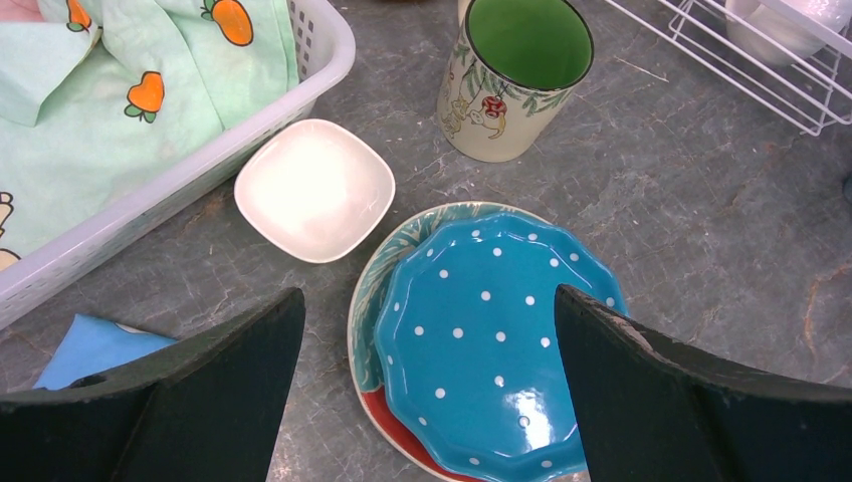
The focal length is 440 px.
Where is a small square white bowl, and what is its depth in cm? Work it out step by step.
Location: (314, 188)
Edges: (269, 240), (360, 139)
Apparent size = √((360 - 269)² + (240 - 139)²) = 136 px
Real size ≈ 10.2 cm
Distance from the camera = focal length · real size / apparent size = 440 · 10.2 / 136 = 33.0 cm
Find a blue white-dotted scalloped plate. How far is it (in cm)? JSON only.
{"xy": [465, 330], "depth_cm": 32.8}
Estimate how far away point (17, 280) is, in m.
0.21
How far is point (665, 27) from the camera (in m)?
0.51
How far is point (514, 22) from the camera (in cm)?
35.8
